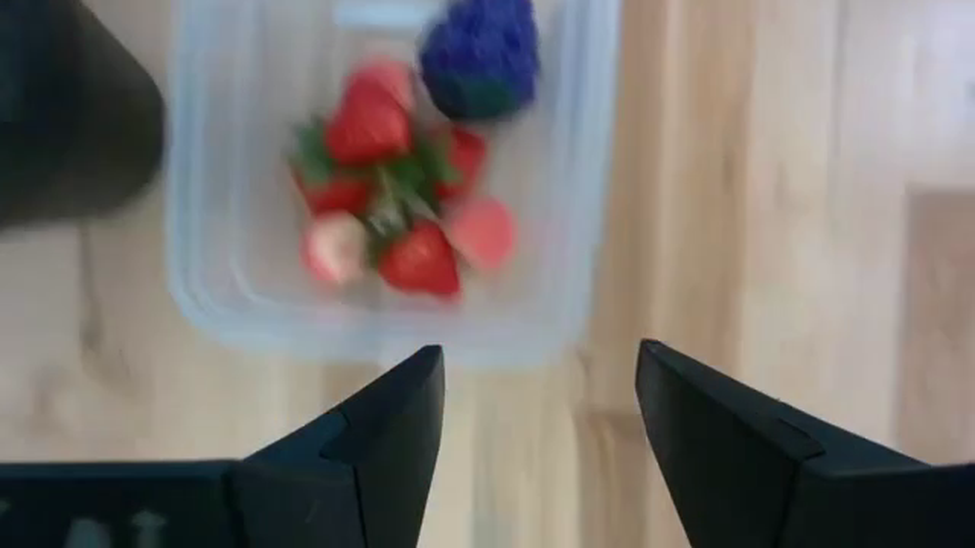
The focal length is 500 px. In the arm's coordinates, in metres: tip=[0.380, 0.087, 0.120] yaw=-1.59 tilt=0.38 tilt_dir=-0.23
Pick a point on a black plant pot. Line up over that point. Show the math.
Black plant pot: at (79, 93)
Going straight down, the gripper lands at: (492, 324)
Offset right in the image ≈ -0.130 m
Offset up in the image ≈ 0.076 m
Image right, in the arm's axes = (cos(yaw), sin(yaw)) = (cos(-1.59), sin(-1.59)) = (-0.019, -1.000)
Image up, in the arm's axes = (-sin(yaw), cos(yaw)) = (1.000, -0.019)
Move = offset right × image right + offset up × image up = -0.130 × (-0.019, -1.000) + 0.076 × (1.000, -0.019) = (0.078, 0.129) m
Target = tip + move = (0.380, 0.087) + (0.078, 0.129) = (0.458, 0.216) m
Distance to move = √(0.078² + 0.129²) = 0.151 m
Lined up to begin with (within 0.02 m)? 0.151 ≥ 0.02, so no
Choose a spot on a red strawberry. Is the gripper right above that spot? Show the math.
Red strawberry: at (418, 264)
Going straight down, the gripper lands at: (492, 324)
Offset right in the image ≈ -0.033 m
Offset up in the image ≈ 0.026 m
Image right, in the arm's axes = (cos(yaw), sin(yaw)) = (cos(-1.59), sin(-1.59)) = (-0.019, -1.000)
Image up, in the arm's axes = (-sin(yaw), cos(yaw)) = (1.000, -0.019)
Move = offset right × image right + offset up × image up = -0.033 × (-0.019, -1.000) + 0.026 × (1.000, -0.019) = (0.027, 0.033) m
Target = tip + move = (0.380, 0.087) + (0.027, 0.033) = (0.407, 0.120) m
Distance to move = √(0.027² + 0.033²) = 0.043 m
Lined up (within 0.02 m)? 0.043 ≥ 0.02, so no
